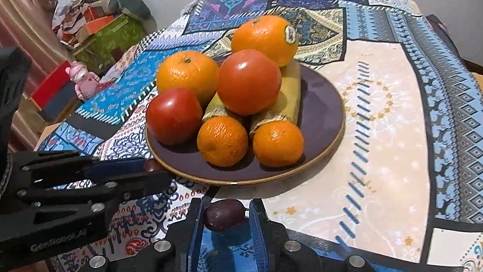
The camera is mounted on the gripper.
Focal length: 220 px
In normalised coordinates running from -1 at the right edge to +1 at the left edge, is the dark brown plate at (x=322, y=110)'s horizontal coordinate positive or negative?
negative
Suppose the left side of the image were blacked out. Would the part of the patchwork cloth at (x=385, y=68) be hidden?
no
